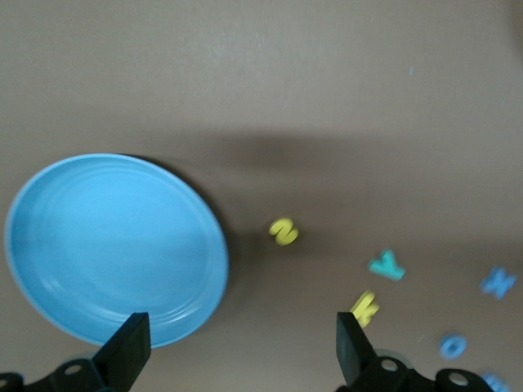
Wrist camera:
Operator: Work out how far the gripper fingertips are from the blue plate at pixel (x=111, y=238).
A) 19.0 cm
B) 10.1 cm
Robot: A
